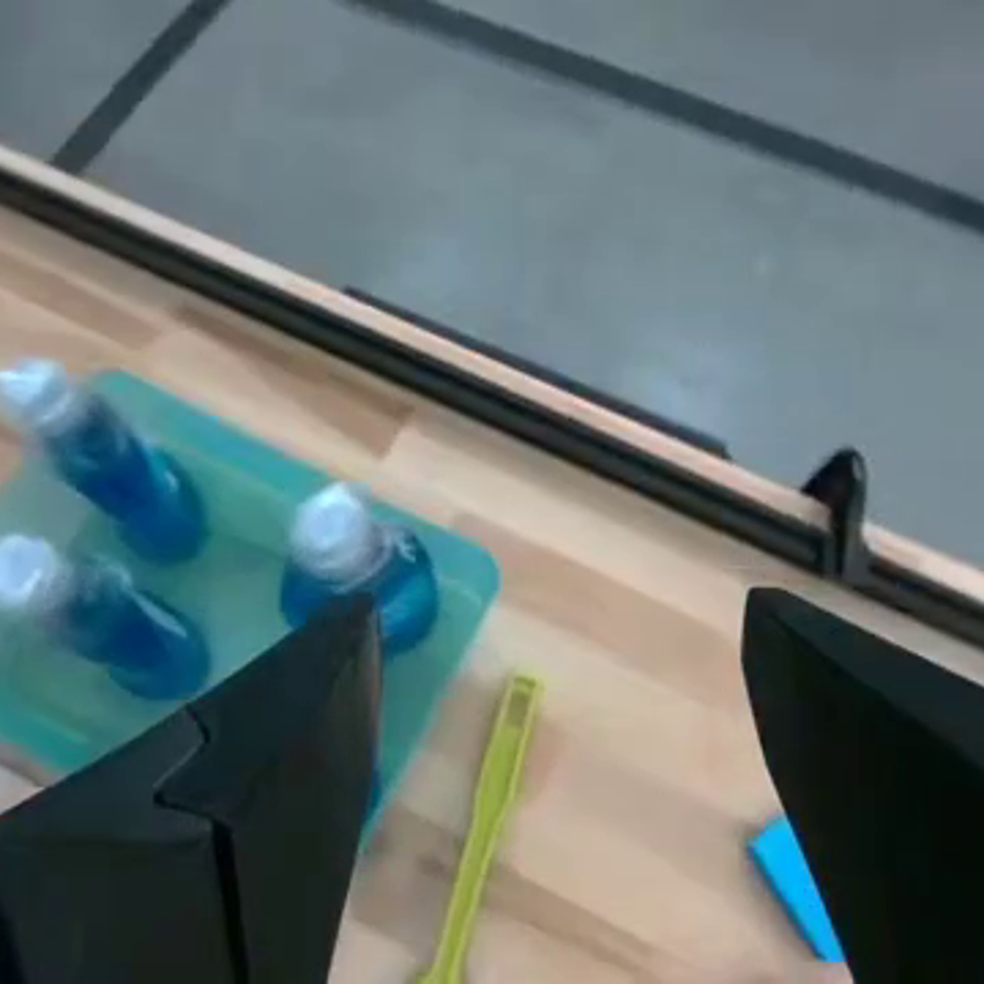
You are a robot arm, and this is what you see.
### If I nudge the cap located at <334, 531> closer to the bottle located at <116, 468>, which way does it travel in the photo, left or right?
Left.

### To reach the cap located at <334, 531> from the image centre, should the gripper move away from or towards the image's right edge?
Away from.

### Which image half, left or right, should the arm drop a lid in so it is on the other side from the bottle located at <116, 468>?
Right.

